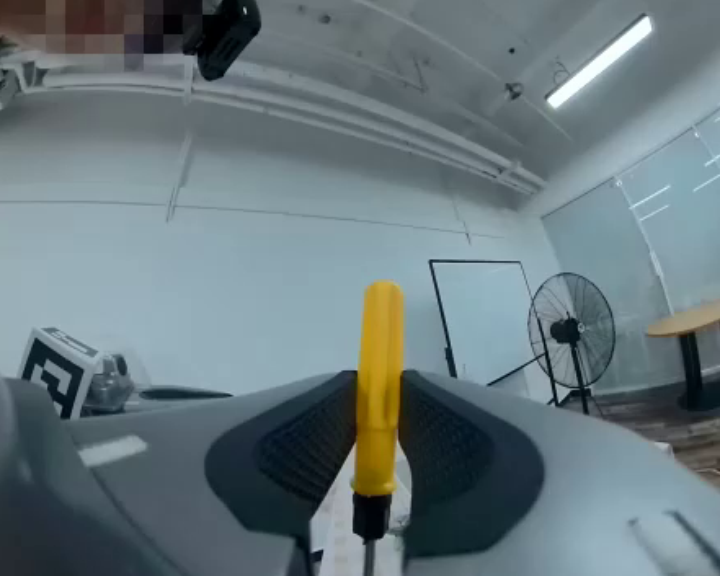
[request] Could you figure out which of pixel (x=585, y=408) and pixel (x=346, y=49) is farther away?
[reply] Pixel (x=346, y=49)
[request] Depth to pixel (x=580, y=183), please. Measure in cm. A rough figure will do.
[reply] 201 cm
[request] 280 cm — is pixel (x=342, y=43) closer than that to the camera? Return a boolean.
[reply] True
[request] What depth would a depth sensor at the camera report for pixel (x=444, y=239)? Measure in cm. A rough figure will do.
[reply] 207 cm
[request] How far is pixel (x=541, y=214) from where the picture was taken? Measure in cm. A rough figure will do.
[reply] 252 cm
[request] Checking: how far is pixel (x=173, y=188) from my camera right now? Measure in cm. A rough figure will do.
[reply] 128 cm
